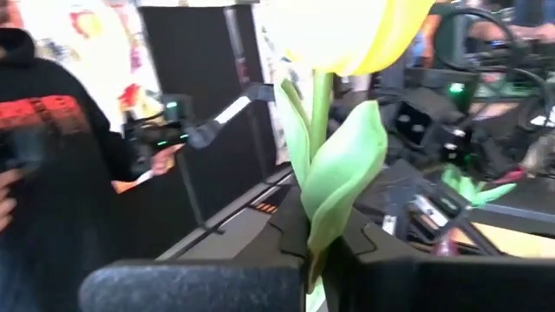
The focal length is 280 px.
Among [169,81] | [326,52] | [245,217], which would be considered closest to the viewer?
[326,52]

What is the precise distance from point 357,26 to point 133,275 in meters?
0.076

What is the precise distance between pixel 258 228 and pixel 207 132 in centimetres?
185.4

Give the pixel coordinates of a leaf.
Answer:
(348, 173)

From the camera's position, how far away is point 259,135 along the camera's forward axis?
2978 millimetres

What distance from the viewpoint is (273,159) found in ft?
10.592

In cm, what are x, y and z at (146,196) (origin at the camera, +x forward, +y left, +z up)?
(214.6, 99.4, -31.7)

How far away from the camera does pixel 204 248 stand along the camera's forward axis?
2306mm

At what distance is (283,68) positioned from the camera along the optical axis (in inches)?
118.48

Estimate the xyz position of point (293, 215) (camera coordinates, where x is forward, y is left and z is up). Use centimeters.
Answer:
(8.1, -0.5, -1.7)

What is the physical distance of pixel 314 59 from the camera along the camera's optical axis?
0.279 ft

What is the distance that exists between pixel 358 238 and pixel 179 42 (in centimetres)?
229.2

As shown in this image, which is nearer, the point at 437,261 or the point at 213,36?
the point at 437,261

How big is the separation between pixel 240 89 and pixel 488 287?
270.1cm

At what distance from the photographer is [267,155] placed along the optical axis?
3.134m

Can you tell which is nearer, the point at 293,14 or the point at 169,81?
the point at 293,14

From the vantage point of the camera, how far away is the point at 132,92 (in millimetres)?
1683

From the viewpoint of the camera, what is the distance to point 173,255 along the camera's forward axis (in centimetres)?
229.8
